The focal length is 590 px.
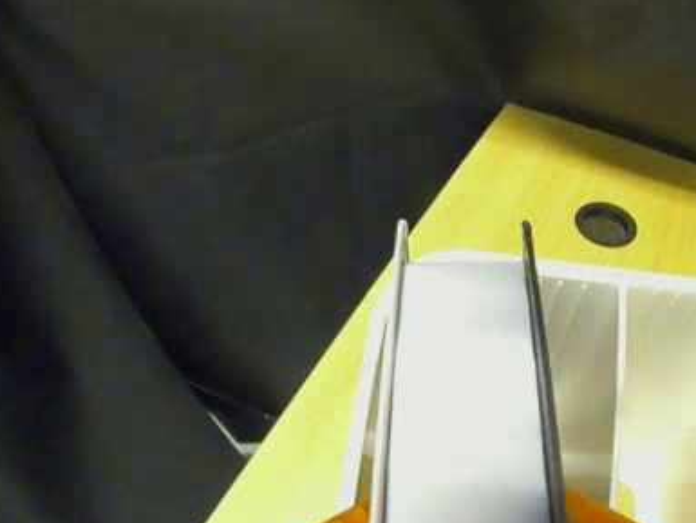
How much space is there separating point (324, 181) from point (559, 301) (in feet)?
1.051

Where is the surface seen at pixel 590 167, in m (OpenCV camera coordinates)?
(0.198, -0.090, 0.443)

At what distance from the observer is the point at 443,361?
0.151 metres

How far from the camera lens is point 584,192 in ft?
1.428

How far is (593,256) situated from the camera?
1.351ft

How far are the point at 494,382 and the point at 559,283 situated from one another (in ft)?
0.233

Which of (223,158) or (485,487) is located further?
(223,158)

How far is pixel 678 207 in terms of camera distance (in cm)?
41.6

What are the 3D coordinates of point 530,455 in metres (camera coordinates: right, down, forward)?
(0.040, 0.051, 0.121)

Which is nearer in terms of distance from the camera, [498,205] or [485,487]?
[485,487]

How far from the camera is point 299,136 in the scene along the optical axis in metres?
0.459

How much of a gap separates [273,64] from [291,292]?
0.246 meters

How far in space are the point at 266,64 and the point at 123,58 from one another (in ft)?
0.383

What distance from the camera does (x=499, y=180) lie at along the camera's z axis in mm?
451

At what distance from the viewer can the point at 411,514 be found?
0.112 m

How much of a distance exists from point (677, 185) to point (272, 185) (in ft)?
1.124

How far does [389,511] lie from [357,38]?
0.377m

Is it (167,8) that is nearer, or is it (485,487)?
(485,487)

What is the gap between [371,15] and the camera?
1.257 ft

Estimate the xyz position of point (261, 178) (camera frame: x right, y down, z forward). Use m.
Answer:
(-0.074, -0.077, 0.478)

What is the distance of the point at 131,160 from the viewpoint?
45.7 cm
